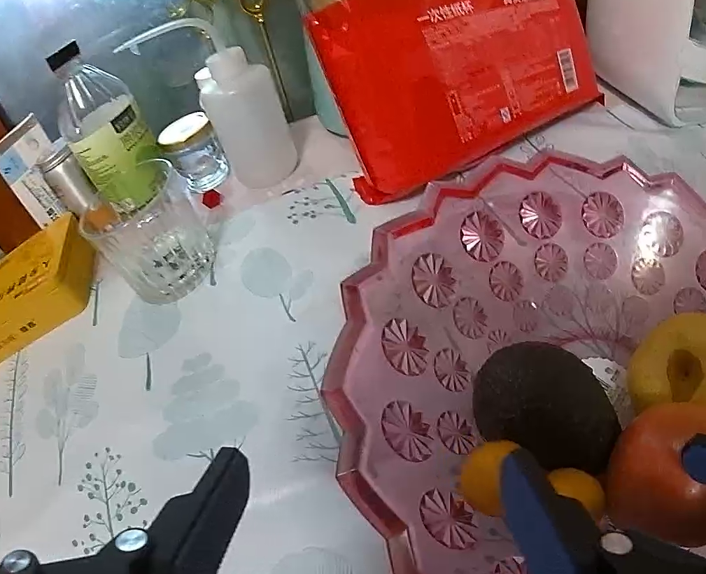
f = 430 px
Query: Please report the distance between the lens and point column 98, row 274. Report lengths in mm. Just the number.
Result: 365
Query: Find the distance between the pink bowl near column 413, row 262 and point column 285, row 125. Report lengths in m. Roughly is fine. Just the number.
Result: 0.22
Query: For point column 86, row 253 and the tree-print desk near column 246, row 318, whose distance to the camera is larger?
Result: point column 86, row 253
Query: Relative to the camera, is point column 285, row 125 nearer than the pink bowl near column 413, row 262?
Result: no
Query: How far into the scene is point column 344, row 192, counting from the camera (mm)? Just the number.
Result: 357
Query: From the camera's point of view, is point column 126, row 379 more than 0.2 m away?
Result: yes
